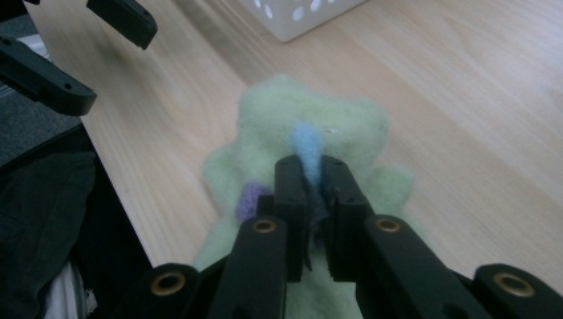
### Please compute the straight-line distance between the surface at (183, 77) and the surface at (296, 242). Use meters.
0.169 m.

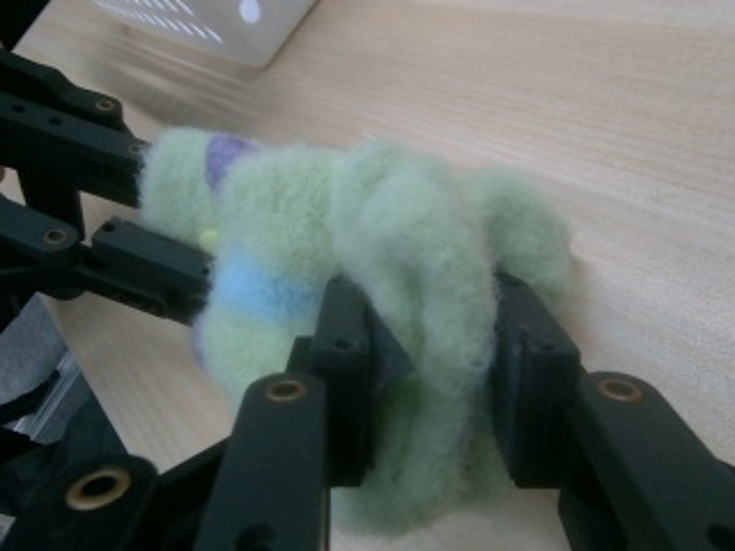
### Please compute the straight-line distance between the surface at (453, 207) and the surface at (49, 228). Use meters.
0.102 m.

